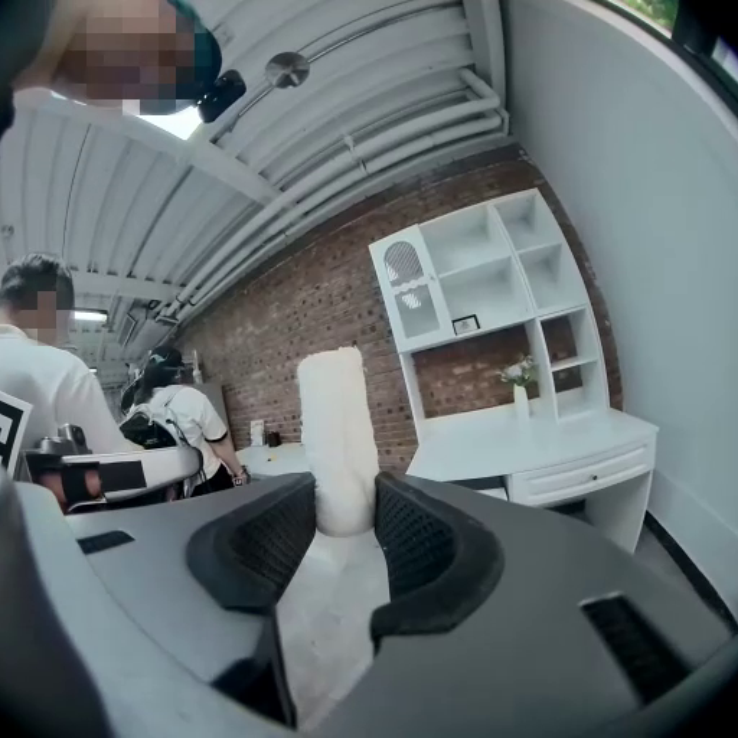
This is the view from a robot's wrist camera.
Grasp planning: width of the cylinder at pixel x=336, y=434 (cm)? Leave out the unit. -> 3.6
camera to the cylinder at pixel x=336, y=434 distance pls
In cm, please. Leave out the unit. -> 10.3
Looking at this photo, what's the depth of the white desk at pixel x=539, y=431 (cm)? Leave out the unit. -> 77.8
